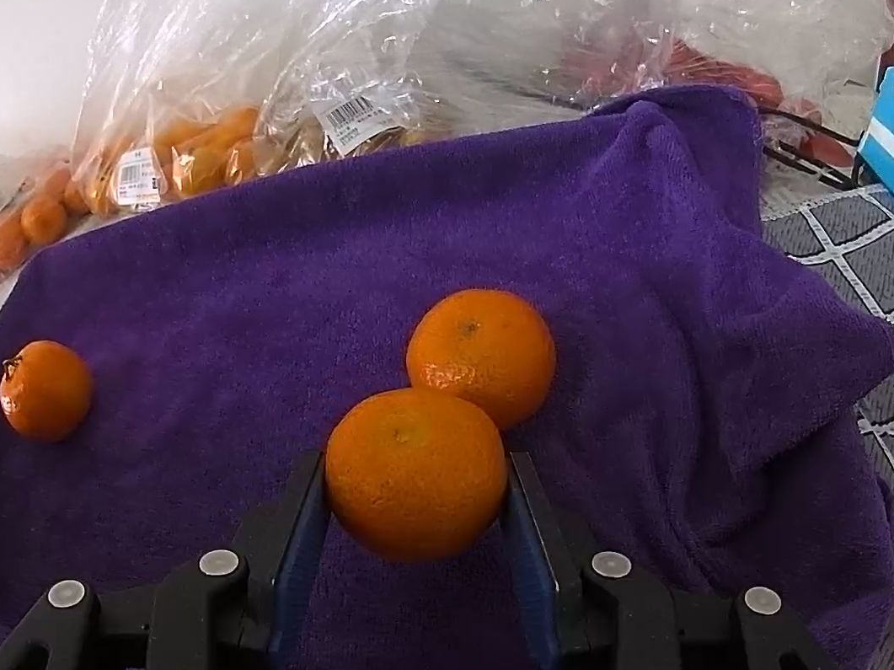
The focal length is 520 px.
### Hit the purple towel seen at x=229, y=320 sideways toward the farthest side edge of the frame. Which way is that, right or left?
right

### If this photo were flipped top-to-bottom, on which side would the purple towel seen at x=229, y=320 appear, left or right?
left

